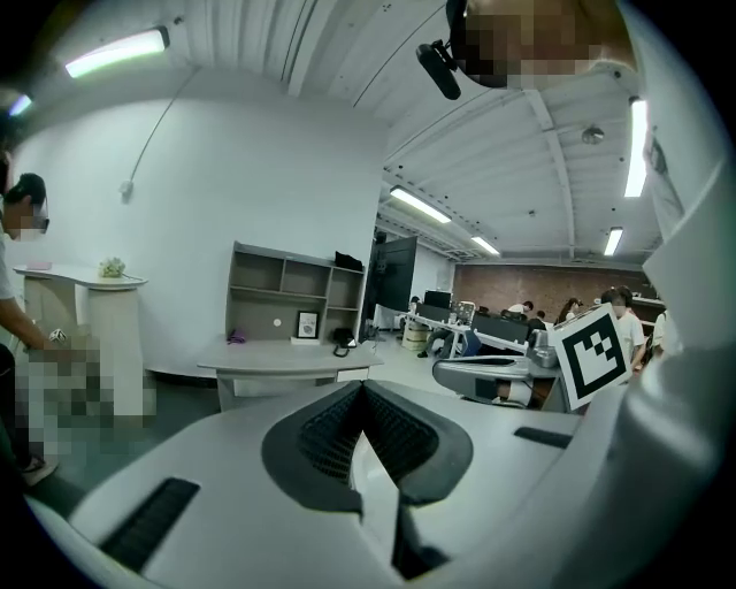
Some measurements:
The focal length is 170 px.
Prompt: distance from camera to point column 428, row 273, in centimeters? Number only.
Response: 473

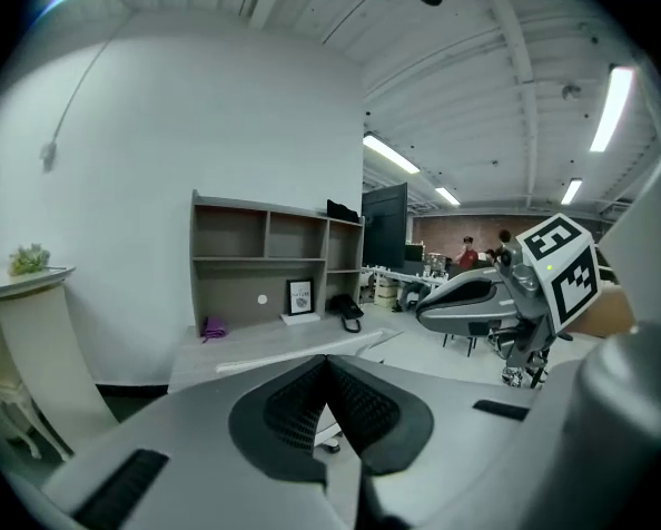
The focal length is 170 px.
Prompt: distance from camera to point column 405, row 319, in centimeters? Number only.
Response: 276

